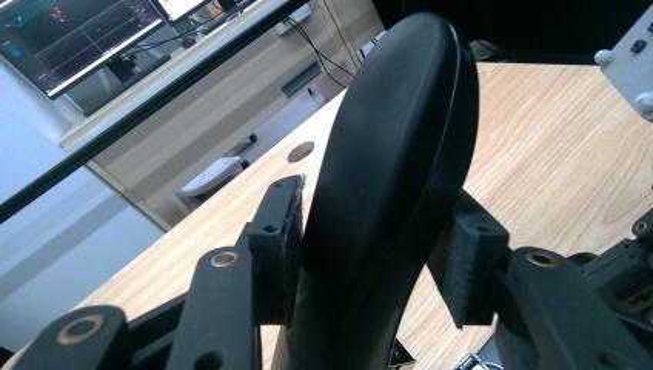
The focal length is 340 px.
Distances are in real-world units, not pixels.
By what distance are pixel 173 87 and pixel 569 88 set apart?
3.399 ft

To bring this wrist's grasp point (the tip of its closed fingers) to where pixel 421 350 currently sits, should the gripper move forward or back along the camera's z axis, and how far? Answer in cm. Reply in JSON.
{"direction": "forward", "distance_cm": 11.2}

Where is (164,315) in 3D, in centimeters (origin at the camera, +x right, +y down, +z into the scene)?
(-3.2, 2.6, 6.6)

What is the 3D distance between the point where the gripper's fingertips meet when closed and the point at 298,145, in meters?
0.44

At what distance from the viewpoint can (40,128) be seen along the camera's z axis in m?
1.16

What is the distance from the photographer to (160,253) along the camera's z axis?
50.8 cm

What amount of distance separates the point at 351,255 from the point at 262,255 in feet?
0.07

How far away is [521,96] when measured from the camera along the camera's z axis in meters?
0.36

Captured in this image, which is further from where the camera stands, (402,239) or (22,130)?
(22,130)

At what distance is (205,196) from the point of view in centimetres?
203.3

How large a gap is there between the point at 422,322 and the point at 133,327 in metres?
0.22

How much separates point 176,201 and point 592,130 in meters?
1.94

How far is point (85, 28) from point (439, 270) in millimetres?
1866

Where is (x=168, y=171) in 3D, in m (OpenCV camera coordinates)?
(-0.681, -0.055, 1.432)

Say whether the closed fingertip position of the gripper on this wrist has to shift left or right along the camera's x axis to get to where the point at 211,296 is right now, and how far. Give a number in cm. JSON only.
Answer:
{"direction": "left", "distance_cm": 3.0}

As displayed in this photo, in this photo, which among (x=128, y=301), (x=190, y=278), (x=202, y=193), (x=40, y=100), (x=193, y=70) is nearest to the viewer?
(x=190, y=278)

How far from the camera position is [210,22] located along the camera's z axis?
165.8cm

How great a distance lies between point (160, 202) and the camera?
57.41 inches

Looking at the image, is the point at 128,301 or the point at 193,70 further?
the point at 193,70

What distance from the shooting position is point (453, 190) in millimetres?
76

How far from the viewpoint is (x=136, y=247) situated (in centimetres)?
140.6

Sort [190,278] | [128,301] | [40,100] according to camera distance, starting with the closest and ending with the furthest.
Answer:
1. [190,278]
2. [128,301]
3. [40,100]

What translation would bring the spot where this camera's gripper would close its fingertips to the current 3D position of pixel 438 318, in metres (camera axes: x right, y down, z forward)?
(0.069, 0.087, 0.122)

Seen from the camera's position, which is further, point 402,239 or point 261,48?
point 261,48

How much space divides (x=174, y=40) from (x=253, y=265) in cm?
192.8

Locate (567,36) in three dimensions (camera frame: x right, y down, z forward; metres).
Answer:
(0.746, -0.460, 1.028)

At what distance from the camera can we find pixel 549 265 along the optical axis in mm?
65
